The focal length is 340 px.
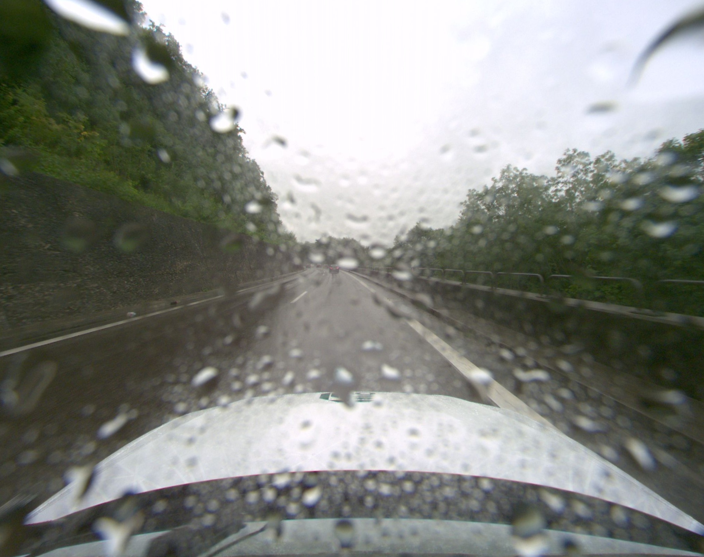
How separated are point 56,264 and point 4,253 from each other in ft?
4.58

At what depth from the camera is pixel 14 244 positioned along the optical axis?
26.9 ft

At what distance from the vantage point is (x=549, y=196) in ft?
86.6

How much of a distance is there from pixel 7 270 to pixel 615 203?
26168mm

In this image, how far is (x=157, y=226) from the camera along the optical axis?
49.9ft

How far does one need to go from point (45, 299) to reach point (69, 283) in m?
0.90

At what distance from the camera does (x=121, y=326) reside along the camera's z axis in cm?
879

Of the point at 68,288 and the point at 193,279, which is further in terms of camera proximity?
the point at 193,279

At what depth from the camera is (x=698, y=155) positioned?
1416 cm

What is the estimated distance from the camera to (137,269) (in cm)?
1281

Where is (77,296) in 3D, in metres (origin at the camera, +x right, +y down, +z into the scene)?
(-7.99, 0.52, 9.72)

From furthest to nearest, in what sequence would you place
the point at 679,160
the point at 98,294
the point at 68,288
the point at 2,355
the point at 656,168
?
the point at 656,168
the point at 679,160
the point at 98,294
the point at 68,288
the point at 2,355

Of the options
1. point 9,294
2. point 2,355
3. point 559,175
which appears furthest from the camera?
point 559,175

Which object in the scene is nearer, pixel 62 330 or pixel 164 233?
pixel 62 330

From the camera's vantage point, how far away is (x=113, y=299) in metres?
11.2

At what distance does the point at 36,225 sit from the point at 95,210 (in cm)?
255

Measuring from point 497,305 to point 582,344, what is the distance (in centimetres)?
259

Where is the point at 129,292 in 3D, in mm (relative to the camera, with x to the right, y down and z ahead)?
(-8088, 489, 12180)

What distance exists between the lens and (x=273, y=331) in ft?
26.2

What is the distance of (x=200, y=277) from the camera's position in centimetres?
1852

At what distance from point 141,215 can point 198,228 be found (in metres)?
5.62

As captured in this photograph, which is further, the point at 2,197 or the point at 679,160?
the point at 679,160

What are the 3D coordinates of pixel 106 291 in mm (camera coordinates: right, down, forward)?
(-8049, 416, 10950)
